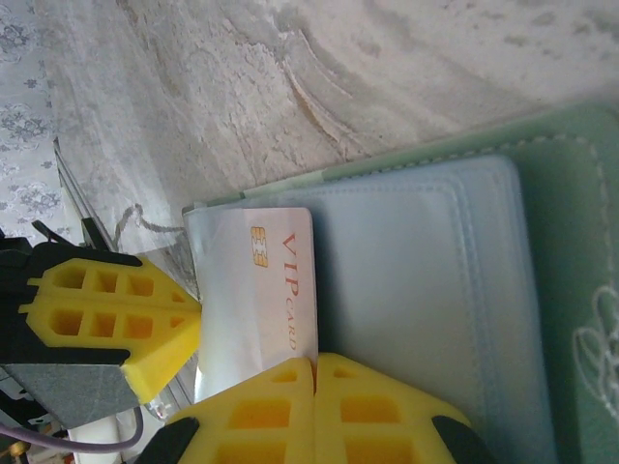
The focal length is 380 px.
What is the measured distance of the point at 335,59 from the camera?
0.084m

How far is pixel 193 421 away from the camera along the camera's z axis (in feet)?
0.207

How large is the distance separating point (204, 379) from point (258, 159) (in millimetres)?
109

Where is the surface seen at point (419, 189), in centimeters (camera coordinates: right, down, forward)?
(2.0, -0.8, 7.0)

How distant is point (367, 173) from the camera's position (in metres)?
0.083

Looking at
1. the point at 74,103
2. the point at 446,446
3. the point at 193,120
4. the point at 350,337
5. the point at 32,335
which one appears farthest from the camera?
the point at 74,103

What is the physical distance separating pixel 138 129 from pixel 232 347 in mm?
139

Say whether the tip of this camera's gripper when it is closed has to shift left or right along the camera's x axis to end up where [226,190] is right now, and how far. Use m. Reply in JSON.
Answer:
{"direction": "left", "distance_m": 0.032}

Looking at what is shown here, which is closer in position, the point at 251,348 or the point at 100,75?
the point at 251,348

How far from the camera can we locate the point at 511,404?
62 millimetres

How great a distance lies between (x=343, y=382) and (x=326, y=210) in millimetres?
39

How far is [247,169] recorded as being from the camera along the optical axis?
0.125 m

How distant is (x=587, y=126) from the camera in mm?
51

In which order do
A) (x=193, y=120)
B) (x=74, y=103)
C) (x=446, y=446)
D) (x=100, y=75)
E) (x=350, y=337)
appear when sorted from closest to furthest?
1. (x=446, y=446)
2. (x=350, y=337)
3. (x=193, y=120)
4. (x=100, y=75)
5. (x=74, y=103)

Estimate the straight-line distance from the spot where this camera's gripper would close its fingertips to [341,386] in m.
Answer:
0.020

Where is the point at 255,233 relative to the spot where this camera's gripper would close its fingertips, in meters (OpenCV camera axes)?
(-0.017, -0.035, 0.020)

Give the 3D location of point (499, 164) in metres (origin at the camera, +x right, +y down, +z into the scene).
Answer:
(0.029, -0.010, 0.057)

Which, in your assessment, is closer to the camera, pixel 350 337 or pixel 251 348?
pixel 350 337

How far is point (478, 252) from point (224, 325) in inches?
4.21

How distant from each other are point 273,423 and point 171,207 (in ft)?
0.477

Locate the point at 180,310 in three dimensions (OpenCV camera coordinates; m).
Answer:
(-0.053, 0.032, 0.153)

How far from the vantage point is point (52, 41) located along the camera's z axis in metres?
0.372

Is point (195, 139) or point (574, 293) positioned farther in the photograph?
point (195, 139)

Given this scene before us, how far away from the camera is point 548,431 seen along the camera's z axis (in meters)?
0.059

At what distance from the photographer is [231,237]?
12.9 centimetres

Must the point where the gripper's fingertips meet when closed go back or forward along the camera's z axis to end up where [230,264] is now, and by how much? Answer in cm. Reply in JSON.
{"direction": "forward", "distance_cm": 3.9}

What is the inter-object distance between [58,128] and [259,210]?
0.484 meters
